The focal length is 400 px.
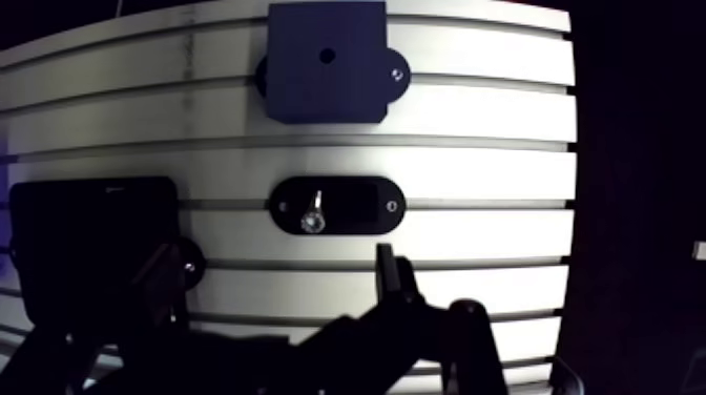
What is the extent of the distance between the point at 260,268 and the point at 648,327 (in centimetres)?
171.4

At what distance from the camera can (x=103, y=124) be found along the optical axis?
0.308m

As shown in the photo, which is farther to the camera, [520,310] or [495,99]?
[520,310]

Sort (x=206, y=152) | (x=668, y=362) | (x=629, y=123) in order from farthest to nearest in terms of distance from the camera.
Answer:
(x=668, y=362), (x=629, y=123), (x=206, y=152)

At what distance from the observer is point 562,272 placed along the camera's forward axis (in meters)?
0.321

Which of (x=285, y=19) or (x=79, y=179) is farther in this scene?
(x=79, y=179)

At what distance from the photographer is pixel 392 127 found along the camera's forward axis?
1.005 feet

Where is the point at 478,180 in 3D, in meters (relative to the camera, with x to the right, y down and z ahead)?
(0.104, -0.023, 0.312)

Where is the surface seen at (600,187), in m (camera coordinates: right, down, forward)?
(0.889, -0.074, 1.223)

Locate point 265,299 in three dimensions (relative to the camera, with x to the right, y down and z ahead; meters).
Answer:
(-0.070, 0.077, 0.327)

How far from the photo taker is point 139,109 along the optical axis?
0.306 m

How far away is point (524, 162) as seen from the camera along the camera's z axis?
0.309 meters

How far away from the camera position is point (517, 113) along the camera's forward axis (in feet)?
0.995

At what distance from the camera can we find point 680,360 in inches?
52.72

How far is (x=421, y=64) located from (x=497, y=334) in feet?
0.786

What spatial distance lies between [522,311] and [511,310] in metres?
0.012

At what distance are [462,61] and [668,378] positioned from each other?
2016 mm

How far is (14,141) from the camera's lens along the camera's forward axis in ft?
1.019

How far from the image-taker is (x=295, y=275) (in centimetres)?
32.4

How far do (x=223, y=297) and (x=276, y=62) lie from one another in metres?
0.201

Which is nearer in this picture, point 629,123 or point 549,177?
point 549,177

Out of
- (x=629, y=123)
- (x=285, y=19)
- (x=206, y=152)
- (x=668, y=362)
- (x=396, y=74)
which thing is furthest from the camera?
(x=668, y=362)

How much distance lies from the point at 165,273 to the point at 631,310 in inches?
66.86
